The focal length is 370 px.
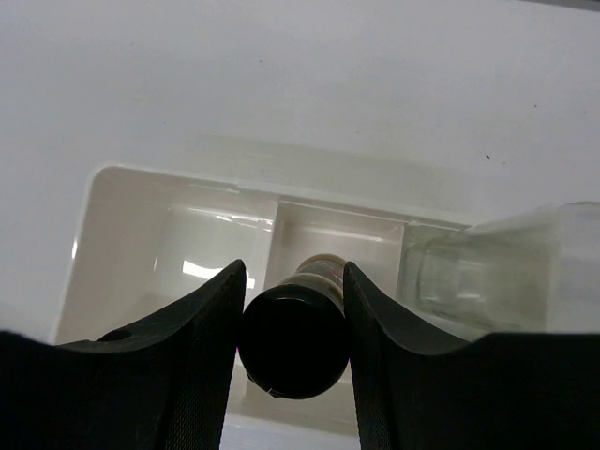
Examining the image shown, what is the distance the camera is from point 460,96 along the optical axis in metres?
0.33

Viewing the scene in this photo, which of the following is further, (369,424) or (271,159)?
(271,159)

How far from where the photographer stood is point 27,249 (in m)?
0.32

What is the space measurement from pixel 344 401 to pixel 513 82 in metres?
0.32

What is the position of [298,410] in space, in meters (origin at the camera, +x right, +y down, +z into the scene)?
(-0.007, 0.127, 0.248)

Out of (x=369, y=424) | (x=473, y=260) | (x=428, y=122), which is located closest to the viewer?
(x=369, y=424)

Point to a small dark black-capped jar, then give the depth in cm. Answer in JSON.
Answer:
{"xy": [295, 352], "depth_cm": 12.4}

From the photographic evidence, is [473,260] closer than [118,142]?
Yes

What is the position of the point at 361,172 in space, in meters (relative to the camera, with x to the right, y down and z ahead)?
(0.046, -0.044, 0.321)

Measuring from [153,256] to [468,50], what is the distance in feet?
1.10

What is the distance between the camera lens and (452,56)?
0.34 metres

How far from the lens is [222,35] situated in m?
0.34

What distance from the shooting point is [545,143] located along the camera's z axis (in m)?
0.32

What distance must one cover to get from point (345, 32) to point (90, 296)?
1.001 ft

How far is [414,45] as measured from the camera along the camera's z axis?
33.7cm

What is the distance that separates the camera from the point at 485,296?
0.30 meters

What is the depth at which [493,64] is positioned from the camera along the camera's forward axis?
13.10 inches

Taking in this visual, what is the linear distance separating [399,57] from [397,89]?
0.03m
